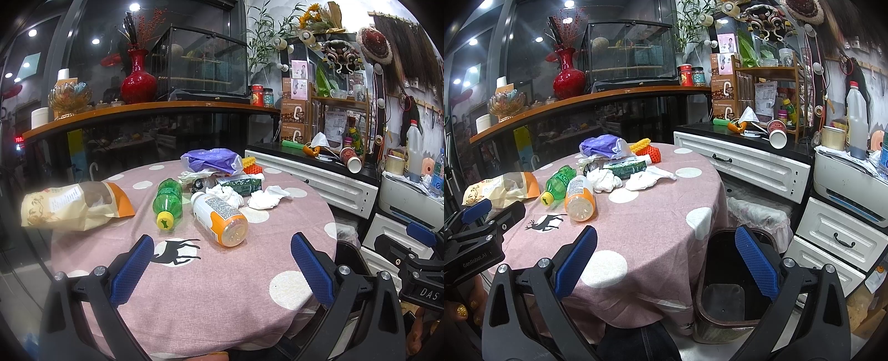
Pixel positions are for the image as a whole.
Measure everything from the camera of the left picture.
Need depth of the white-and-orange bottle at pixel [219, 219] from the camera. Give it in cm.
25.5 cm
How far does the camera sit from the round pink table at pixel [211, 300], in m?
0.178 m
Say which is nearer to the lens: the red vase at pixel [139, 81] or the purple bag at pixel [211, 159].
The purple bag
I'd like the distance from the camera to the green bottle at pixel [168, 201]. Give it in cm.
31.3 cm
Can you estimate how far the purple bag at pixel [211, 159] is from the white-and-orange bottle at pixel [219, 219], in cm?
20.3 cm
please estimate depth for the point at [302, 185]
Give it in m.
0.523 m
